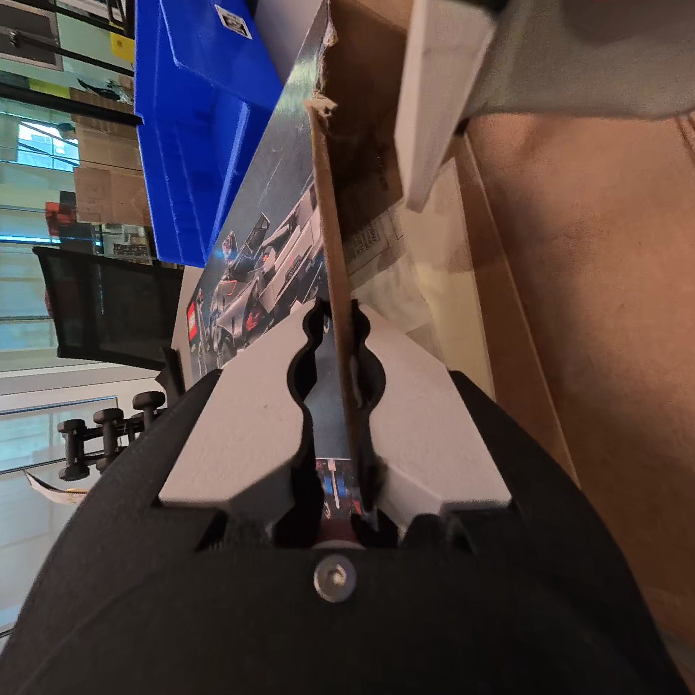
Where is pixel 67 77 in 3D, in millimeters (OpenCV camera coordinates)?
(-3133, -3025, 3708)

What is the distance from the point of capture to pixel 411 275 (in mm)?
208

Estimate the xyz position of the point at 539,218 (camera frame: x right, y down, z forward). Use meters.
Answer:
(0.081, -0.055, 0.148)

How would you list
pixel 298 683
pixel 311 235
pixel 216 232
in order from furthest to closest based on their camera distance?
1. pixel 216 232
2. pixel 311 235
3. pixel 298 683

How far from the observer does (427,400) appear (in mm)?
85

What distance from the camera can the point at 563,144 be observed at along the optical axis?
13.8cm

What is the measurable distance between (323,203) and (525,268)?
9.5cm

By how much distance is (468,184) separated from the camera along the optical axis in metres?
0.17

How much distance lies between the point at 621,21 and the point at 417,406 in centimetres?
8.0

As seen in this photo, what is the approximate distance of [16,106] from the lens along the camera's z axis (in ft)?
15.21

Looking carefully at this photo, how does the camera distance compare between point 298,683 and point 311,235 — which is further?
point 311,235

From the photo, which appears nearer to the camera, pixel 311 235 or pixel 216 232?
pixel 311 235

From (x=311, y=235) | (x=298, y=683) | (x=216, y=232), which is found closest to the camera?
(x=298, y=683)

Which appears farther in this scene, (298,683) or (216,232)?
(216,232)

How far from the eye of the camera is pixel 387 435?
0.250 feet

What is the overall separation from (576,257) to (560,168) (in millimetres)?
37

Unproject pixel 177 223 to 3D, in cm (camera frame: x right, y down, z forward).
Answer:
(-21.3, -15.5, 42.3)

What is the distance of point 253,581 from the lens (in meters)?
0.05

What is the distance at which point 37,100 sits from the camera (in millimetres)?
1245

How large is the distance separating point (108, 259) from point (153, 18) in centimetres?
67.7

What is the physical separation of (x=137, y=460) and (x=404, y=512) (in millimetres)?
55

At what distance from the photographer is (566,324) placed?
144 millimetres

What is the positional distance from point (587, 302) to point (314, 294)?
0.376 feet
